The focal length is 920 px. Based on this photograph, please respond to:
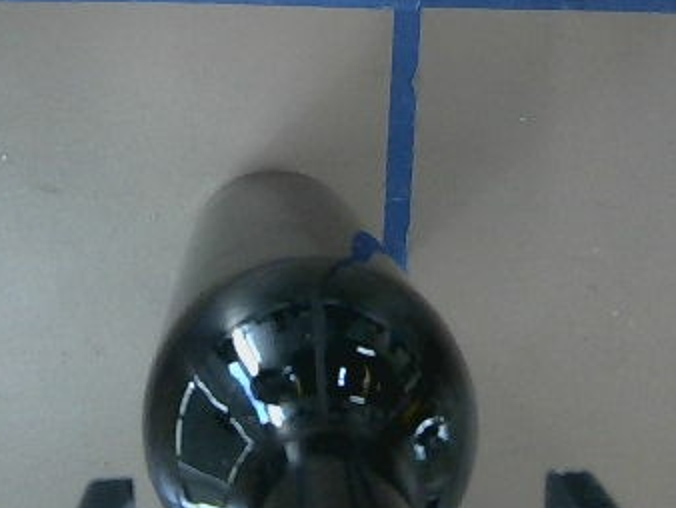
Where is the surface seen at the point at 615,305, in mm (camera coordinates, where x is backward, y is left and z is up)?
(-368, -106, -19)

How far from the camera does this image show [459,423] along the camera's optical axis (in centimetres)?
20.1

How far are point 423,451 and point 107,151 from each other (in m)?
0.191

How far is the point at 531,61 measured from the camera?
0.341 metres

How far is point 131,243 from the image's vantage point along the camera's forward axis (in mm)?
342

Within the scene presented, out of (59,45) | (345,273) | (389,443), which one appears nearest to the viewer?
(389,443)

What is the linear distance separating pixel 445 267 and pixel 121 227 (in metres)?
0.123

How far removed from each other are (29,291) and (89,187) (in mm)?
46

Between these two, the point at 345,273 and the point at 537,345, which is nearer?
the point at 345,273

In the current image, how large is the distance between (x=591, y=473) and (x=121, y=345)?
19.2cm

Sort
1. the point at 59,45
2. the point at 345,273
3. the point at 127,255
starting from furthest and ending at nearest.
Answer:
the point at 127,255
the point at 59,45
the point at 345,273

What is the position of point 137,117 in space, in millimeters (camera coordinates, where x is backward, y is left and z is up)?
(-331, 73, 50)

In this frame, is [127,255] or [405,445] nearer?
[405,445]

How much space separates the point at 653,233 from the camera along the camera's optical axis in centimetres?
36.2

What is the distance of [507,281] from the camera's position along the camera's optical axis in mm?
361

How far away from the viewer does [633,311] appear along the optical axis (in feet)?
1.212

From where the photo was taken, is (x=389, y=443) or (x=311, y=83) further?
(x=311, y=83)

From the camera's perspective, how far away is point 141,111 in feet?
1.085

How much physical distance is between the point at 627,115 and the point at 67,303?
0.221 metres

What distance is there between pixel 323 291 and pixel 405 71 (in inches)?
6.46

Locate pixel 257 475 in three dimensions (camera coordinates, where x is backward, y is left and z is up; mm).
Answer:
(-175, 15, -41)

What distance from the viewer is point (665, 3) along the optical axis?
1.120 feet

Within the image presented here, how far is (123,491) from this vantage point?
0.486ft
